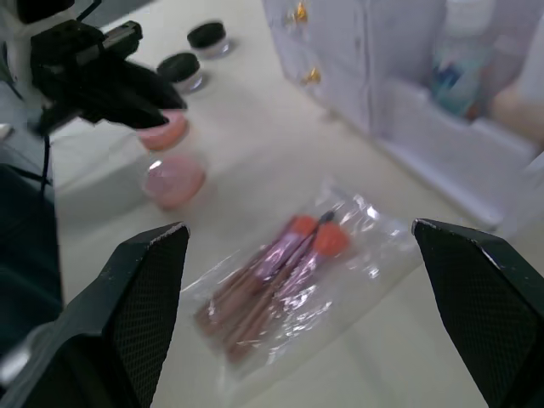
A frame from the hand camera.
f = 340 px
A gripper closing on the pink compact @ (174, 178) needs an opening of about 1.9 in.
Looking through the camera, the pink compact @ (174, 178) is about 11.4 in away.
The estimated depth of the drawer @ (341, 89) from the camera is 10.3 in.
The camera is separated from the small gold knob @ (314, 76) by 11.2 in.
